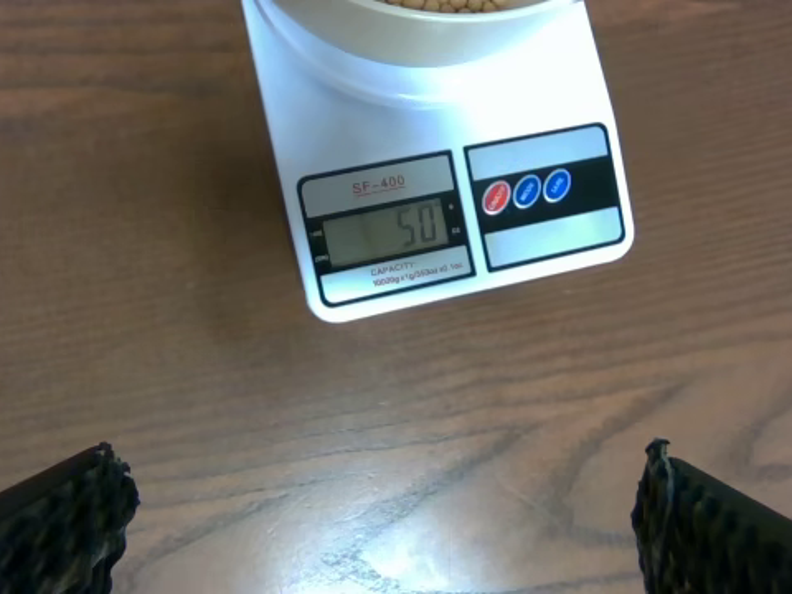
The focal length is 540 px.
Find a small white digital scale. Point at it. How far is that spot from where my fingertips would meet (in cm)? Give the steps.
Where the fingertips would meet: pixel (383, 487), depth ≈ 9.5 cm
Small white digital scale: pixel (350, 134), depth ≈ 22.3 cm
Forward = object depth − fingertip depth = 22.3 − 9.5 = 12.8 cm
Right of the fingertips ≈ -1.5 cm
Down from the fingertips ≈ -10.2 cm
Straight-line distance = √(forward² + right² + down²) = √(12.8² + (-1.5)² + (-10.2)²) = 16.4 cm
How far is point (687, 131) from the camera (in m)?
0.268
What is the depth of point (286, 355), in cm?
23.5
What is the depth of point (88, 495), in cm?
8.5
